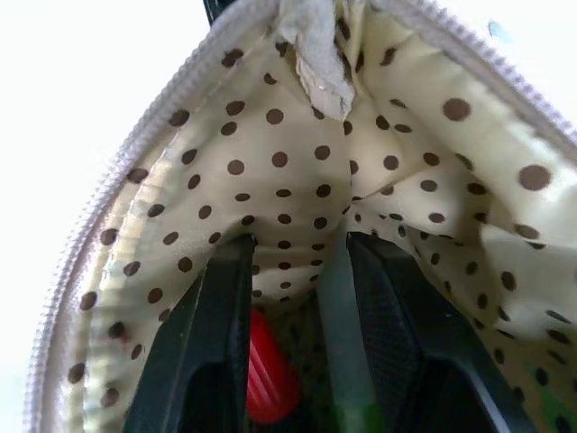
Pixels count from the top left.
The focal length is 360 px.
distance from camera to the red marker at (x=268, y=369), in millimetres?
approx. 105 millimeters
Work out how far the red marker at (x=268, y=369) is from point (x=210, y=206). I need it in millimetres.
approx. 55 millimeters
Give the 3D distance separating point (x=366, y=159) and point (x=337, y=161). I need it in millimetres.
approx. 7 millimeters
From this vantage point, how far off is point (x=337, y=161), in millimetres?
approx. 87 millimeters
